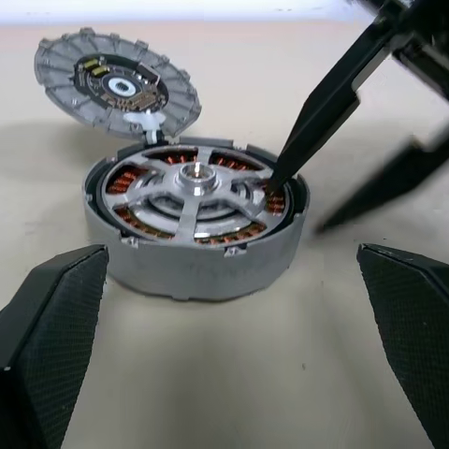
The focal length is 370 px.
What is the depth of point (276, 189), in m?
0.15
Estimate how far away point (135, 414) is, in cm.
9.7
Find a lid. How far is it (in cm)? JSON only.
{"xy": [120, 88], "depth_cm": 19.9}
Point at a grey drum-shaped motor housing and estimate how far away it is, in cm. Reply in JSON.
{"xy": [152, 267], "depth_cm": 12.1}
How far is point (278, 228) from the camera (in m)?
0.13
